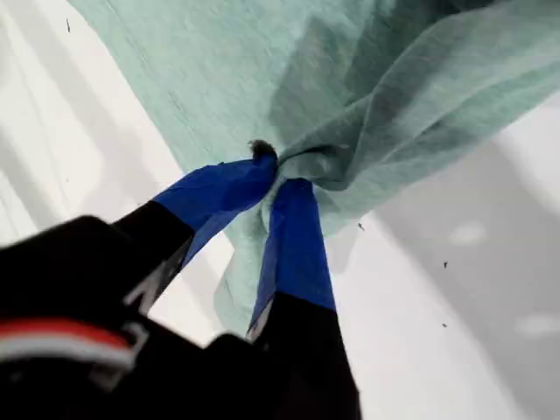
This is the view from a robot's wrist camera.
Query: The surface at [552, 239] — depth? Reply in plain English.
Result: The surface at [552, 239] appears at a camera distance of 151 mm.
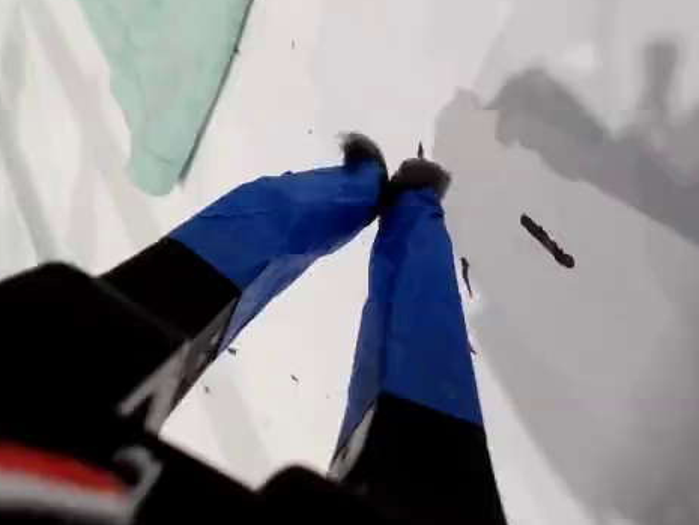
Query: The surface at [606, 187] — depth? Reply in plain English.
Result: The surface at [606, 187] appears at a camera distance of 138 mm.
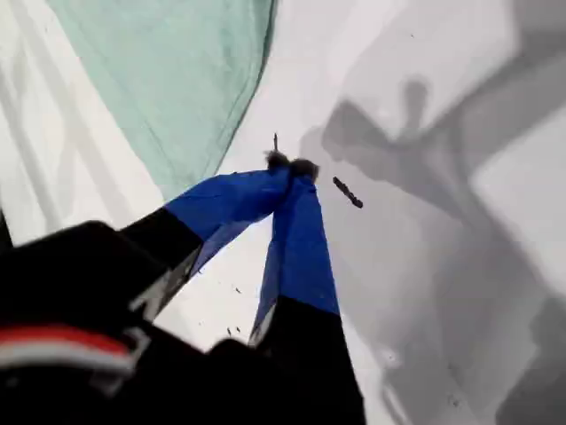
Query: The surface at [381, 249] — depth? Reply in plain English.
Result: The surface at [381, 249] appears at a camera distance of 149 mm.
